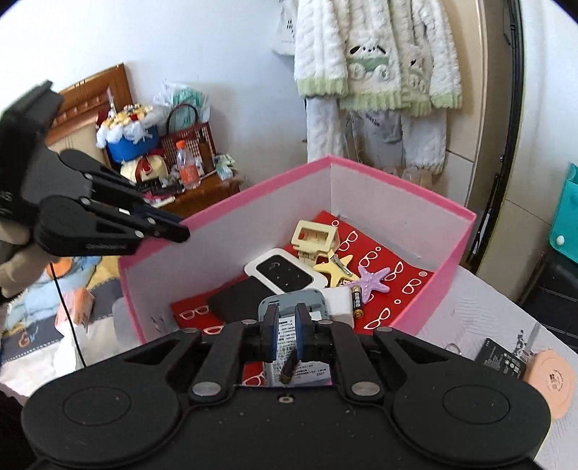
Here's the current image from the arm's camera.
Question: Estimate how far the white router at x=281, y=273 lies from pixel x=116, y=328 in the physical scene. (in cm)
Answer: approx. 23.3cm

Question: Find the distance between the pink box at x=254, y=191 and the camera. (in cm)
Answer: approx. 29.3cm

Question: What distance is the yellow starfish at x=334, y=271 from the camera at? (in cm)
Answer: approx. 30.2cm

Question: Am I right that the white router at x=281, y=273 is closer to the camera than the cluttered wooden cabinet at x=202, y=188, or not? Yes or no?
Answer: yes

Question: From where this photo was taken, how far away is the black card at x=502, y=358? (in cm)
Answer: approx. 19.7cm

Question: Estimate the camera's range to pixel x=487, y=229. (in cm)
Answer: approx. 93.8cm

